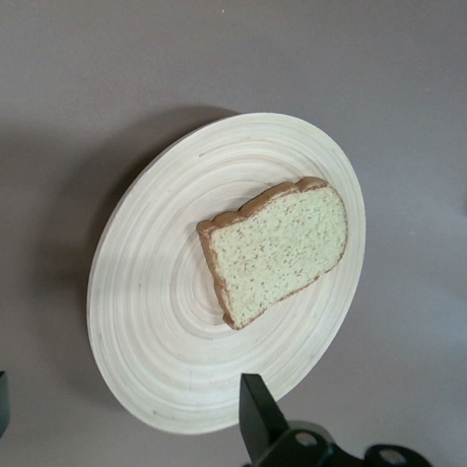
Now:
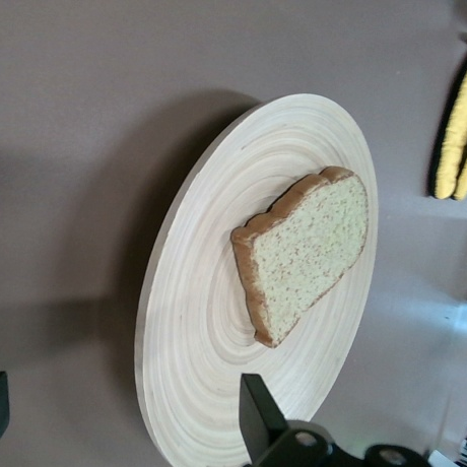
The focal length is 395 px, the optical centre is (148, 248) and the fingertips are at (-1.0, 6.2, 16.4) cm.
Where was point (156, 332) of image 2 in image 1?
[108, 288]
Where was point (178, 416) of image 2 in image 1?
[129, 363]
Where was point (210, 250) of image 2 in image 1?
[173, 236]
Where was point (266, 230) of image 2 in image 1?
[225, 225]
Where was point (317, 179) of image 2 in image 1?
[287, 186]
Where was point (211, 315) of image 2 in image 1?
[175, 290]
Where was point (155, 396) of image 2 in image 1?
[104, 339]
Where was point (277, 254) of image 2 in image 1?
[239, 247]
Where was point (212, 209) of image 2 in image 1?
[173, 202]
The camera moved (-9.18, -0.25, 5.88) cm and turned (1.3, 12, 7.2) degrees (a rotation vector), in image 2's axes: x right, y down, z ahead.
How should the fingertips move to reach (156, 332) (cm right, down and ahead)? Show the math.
Same point in image 1: (108, 288)
Lens distortion: small
With the camera's turn undone = (108, 288) rotated by (-1.3, -12, -7.2) degrees = (28, 309)
Parallax in x = 28 - 156 = -128 px
Pixels from centre = 28 - 148 = -120 px
Depth = (focal length · move right - pixels from centre · move ahead) / parallax = (395 · (-9.18) - (-120) · 5.88) / (-128) = (-3626.1 - (-705.6)) / (-128) = -2920.5 / (-128) = 22.8 cm
Right of the camera = (x - centre x) · depth / focal length = (156 - 148) · 22.8 / 395 = 0.5 cm
Down from the camera = (y - centre y) · depth / focal length = (332 - 248) · 22.8 / 395 = 4.8 cm
Offset = (right, down, depth) - fingertips = (0.5, 4.8, 22.8) - (-1.0, 6.2, 16.4) = (1.5, -1.4, 6.4) cm
Between the fingers? no
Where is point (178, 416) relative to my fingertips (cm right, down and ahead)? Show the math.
Same point in image 1: (129, 363)
Lens distortion: small
With the camera's turn undone = (129, 363) rotated by (-1.3, -12, -7.2) degrees = (60, 383)
Parallax in x = 60 - 178 = -118 px
Pixels from centre = 60 - 148 = -88 px
Depth = (focal length · move right - pixels from centre · move ahead) / parallax = (395 · (-9.18) - (-88) · 5.88) / (-118) = (-3626.1 - (-517.44)) / (-118) = -3108.66 / (-118) = 26.3 cm
Right of the camera ≈ 2.0 cm
Down from the camera ≈ 11.4 cm
Offset = (right, down, depth) - fingertips = (2.0, 11.4, 26.3) - (-1.0, 6.2, 16.4) = (3.0, 5.2, 9.9) cm
Between the fingers? no
